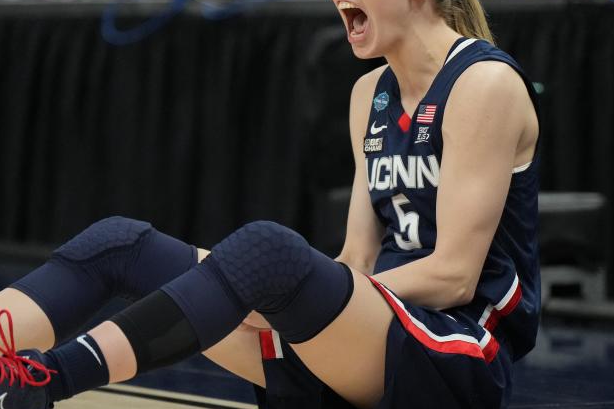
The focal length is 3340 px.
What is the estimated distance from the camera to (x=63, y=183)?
12534 mm

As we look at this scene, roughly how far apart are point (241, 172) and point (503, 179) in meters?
5.95

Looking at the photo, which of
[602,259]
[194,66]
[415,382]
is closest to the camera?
[415,382]

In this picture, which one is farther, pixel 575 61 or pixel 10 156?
pixel 10 156

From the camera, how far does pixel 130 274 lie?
5.51 metres

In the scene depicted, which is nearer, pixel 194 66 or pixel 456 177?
pixel 456 177

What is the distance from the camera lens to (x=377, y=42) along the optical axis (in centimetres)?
573

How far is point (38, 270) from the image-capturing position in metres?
5.57

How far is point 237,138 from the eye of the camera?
1144 centimetres

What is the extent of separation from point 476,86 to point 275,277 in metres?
0.70

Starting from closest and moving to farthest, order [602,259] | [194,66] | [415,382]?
[415,382] → [602,259] → [194,66]

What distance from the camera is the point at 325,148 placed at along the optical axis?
1002cm

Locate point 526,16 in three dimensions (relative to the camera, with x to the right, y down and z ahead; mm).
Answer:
(658, -563, 10007)

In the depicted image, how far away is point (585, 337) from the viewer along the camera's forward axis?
357 inches

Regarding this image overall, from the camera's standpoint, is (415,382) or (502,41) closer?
(415,382)

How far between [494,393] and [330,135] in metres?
4.46

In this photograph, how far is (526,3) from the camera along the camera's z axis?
33.0 ft

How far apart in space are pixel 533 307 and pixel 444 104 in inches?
16.1

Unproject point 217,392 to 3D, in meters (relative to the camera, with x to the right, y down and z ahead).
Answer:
(-0.19, 0.39, 7.00)

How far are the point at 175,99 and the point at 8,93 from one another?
1.34 meters

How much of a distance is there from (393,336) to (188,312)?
0.47 metres

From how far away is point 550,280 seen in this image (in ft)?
31.5

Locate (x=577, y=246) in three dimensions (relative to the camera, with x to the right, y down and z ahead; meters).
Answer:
(0.76, 0.12, 9.38)
